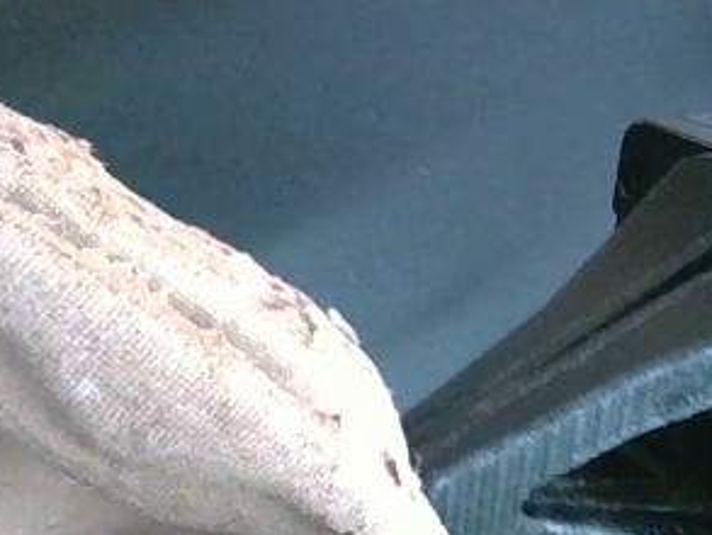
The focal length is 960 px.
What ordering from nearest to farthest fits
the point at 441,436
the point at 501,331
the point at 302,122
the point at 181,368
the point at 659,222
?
the point at 181,368, the point at 441,436, the point at 659,222, the point at 302,122, the point at 501,331

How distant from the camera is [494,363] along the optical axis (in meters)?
0.130

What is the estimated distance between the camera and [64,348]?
76 millimetres

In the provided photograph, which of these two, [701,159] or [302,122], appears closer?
[701,159]

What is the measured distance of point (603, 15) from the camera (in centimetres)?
38.6

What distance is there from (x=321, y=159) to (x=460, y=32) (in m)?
0.080

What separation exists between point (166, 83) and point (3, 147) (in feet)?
0.522

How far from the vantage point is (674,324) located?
0.122 metres

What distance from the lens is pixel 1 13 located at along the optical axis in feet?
0.678

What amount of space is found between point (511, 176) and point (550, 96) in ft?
0.135

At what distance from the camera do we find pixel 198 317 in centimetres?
8.2

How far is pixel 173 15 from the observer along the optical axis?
0.238 meters

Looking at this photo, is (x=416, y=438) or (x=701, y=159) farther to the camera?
(x=701, y=159)

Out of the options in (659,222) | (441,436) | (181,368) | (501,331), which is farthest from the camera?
(501,331)

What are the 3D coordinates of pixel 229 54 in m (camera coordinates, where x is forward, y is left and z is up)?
(0.249, 0.032, 0.054)

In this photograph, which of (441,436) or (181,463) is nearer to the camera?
(181,463)

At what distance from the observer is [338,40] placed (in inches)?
10.94

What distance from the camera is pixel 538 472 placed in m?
0.117

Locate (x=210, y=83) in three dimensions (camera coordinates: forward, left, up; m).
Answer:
(0.244, 0.036, 0.045)

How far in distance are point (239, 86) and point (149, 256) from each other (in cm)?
17.5

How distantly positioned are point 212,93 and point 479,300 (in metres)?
0.121

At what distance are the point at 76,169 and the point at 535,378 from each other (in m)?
0.066

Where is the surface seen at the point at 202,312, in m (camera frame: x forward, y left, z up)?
(0.083, 0.013, -0.004)
